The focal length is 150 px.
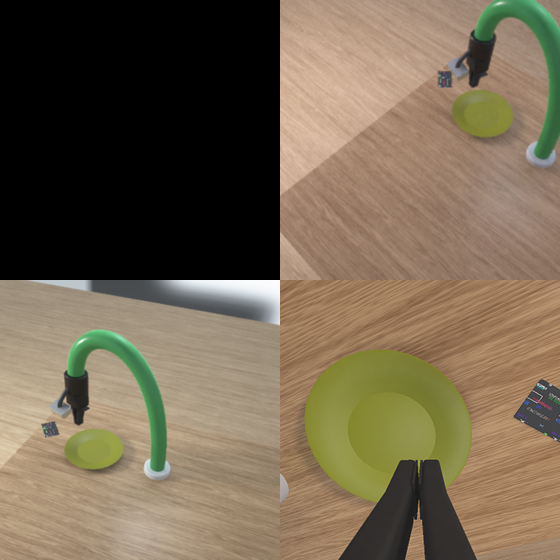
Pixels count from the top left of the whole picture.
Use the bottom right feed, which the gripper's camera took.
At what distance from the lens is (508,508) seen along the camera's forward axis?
0.234 metres

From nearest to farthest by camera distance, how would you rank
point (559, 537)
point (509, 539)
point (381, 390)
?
point (381, 390) < point (509, 539) < point (559, 537)

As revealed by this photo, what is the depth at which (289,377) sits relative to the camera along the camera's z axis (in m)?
0.202

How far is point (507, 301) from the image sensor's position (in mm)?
160

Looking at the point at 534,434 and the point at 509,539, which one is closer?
the point at 534,434

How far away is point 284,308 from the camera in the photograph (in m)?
0.181

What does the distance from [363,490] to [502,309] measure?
28.8 centimetres

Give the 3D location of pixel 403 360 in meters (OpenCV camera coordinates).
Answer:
(-0.017, -0.063, 0.167)

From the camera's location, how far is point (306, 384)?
0.665ft

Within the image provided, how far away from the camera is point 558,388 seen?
178mm

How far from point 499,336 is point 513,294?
3.8 centimetres

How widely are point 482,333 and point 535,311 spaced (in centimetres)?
5.7

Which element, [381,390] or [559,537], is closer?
[381,390]

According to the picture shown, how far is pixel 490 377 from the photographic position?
0.181m

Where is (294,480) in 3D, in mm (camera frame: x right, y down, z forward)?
(-200, 98, 249)

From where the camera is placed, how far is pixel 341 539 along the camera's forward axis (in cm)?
28.4

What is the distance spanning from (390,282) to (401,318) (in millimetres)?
32
